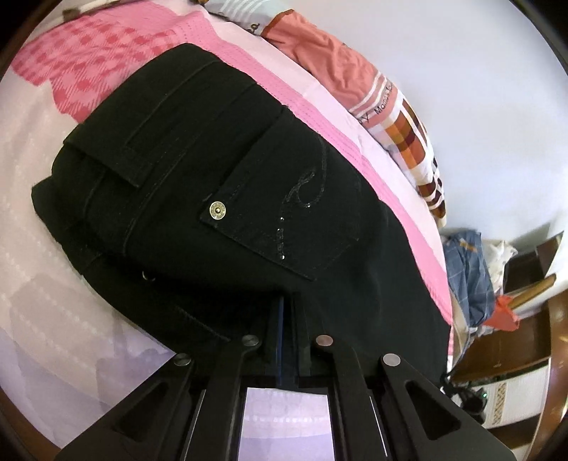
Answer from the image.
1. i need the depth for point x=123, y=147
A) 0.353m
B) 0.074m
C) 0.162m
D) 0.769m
B) 0.074m
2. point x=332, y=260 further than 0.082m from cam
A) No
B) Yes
B) Yes
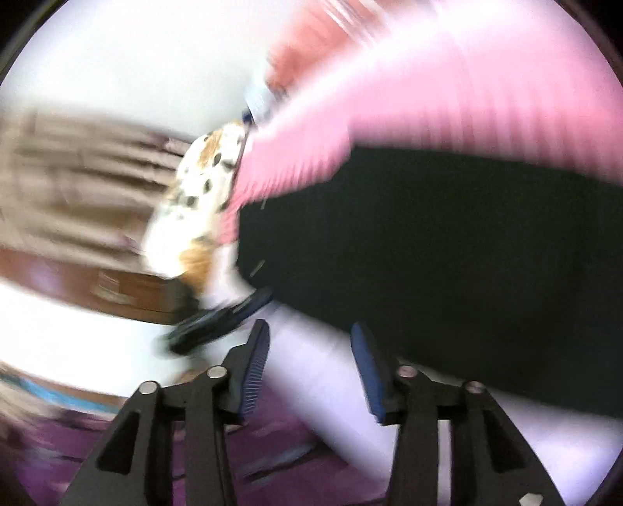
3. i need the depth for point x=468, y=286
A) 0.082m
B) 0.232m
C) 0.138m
C) 0.138m
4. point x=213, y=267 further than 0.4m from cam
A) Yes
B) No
A) Yes
